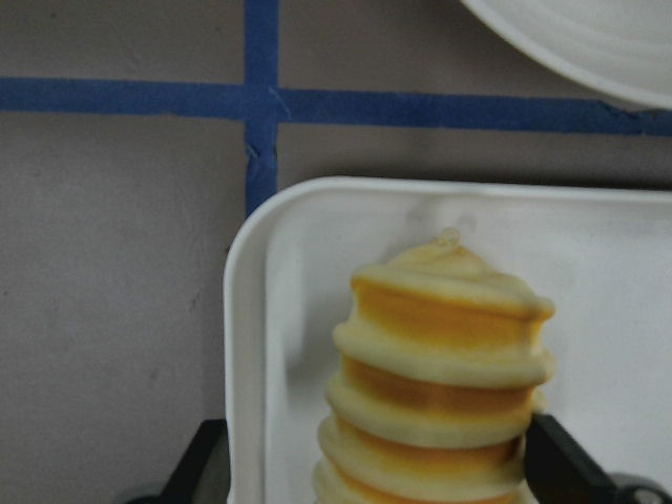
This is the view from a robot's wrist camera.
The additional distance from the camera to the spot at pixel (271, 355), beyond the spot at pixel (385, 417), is 3.9 cm.
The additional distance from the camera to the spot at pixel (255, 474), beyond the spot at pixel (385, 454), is 4.5 cm.
